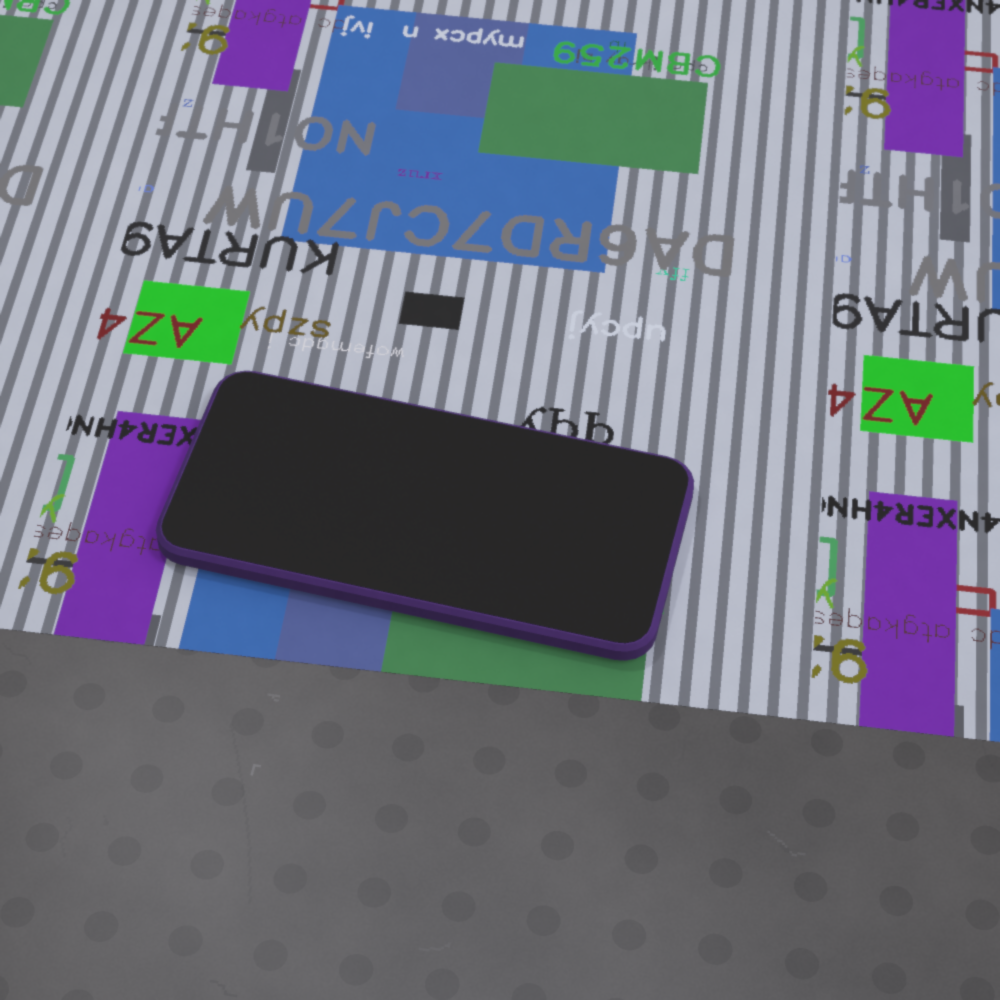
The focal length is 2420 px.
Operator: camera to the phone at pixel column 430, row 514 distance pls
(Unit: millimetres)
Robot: It's 757 mm away.
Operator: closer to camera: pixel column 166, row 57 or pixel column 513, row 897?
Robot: It's pixel column 513, row 897.
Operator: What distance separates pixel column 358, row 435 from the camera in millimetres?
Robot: That's 776 mm.
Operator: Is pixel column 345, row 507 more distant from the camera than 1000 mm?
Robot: no
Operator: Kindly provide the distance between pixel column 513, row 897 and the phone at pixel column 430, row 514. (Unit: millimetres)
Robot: I'd say 132 mm.
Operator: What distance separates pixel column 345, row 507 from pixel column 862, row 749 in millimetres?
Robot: Roughly 177 mm in a straight line.
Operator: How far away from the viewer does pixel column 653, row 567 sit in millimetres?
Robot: Depth: 746 mm.
